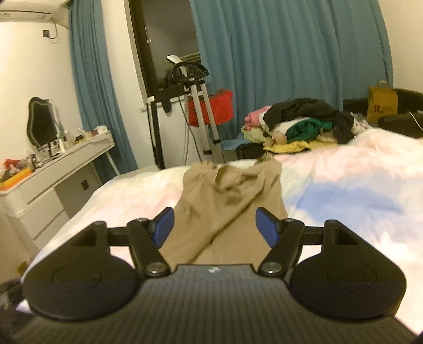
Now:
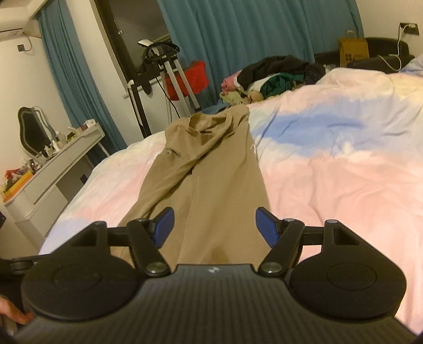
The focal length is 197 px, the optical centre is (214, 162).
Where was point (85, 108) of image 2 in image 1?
[99, 113]
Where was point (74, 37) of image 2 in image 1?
[101, 36]
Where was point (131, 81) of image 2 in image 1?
[152, 97]
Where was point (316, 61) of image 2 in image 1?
[344, 107]
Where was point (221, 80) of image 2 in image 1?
[246, 113]
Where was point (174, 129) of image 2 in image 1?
[195, 178]
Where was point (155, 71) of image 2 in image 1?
[178, 89]
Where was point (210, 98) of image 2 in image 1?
[231, 130]
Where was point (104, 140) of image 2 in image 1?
[113, 150]
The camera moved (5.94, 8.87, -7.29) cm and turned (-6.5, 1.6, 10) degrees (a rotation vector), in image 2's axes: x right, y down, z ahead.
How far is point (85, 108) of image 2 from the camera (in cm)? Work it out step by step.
Match in image 1: (99, 113)
Lens distortion: too large to triangulate
Depth ≈ 166.0 cm
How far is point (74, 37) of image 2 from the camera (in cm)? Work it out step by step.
Match in image 1: (101, 36)
Lens distortion: too large to triangulate
Depth ≈ 129.2 cm
